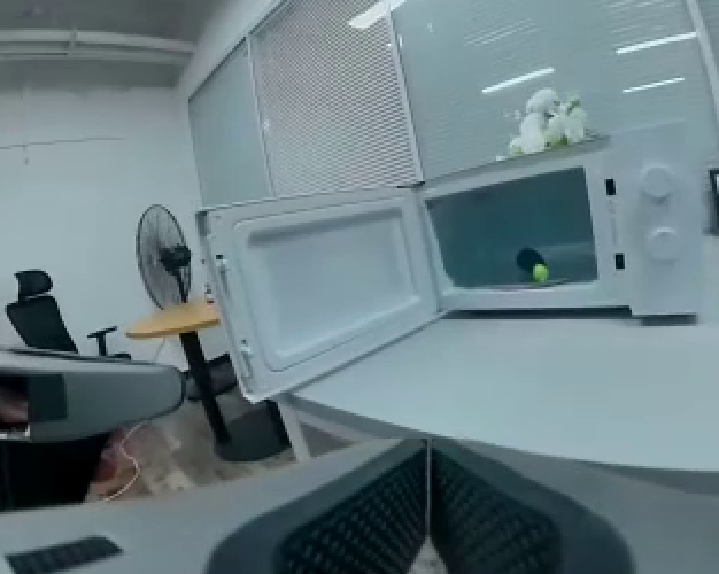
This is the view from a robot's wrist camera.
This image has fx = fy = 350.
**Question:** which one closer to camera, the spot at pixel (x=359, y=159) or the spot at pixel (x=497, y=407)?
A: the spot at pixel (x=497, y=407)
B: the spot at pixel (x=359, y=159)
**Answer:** A

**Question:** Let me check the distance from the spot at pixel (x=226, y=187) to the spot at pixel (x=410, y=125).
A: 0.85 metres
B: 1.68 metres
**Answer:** B

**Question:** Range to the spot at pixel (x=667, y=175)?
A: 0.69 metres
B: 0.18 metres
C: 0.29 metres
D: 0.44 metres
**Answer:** C

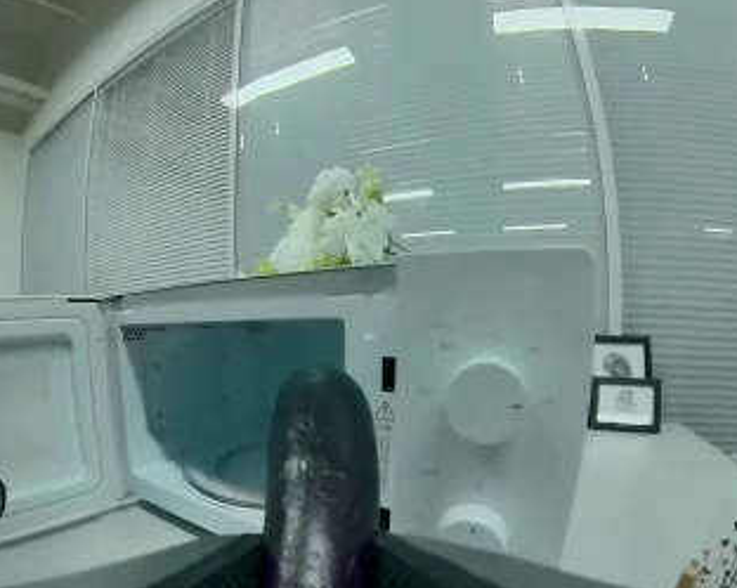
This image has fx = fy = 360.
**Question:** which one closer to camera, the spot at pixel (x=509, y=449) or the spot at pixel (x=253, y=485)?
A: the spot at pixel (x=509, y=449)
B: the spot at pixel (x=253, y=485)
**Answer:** A

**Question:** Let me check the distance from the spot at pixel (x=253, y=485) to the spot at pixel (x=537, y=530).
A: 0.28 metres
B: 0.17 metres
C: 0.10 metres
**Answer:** A

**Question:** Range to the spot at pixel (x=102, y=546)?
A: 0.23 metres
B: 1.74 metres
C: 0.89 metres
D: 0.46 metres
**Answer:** A

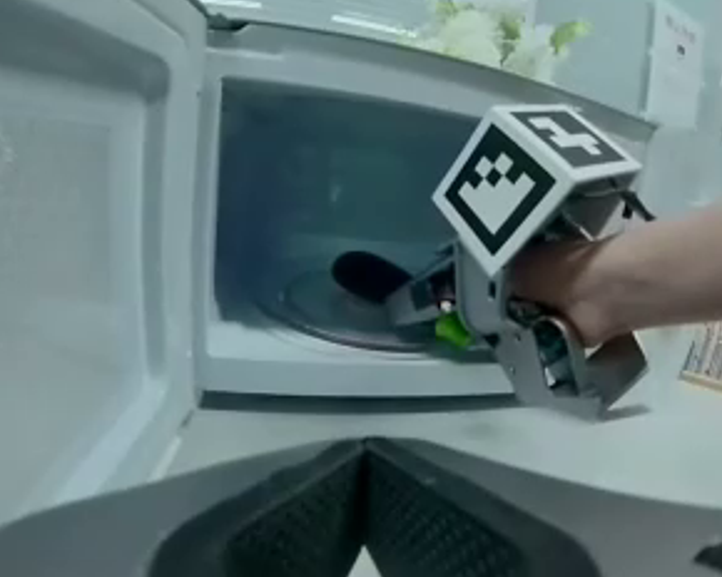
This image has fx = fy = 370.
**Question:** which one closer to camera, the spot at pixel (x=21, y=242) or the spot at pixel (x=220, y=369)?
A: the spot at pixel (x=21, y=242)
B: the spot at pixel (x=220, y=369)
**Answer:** A

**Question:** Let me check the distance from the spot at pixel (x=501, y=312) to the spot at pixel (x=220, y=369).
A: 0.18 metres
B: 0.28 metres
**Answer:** A

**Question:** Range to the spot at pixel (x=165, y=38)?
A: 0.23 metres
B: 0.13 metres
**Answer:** B

